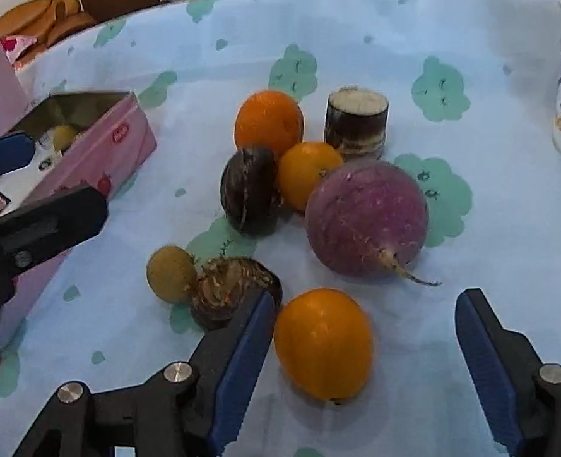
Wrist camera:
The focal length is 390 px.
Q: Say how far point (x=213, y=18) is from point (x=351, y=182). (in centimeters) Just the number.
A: 29
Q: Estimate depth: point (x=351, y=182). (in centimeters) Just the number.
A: 15
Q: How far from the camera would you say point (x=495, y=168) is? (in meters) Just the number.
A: 0.20
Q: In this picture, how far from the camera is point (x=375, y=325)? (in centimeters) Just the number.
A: 15
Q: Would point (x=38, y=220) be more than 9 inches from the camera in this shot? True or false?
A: False
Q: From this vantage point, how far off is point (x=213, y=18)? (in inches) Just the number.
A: 13
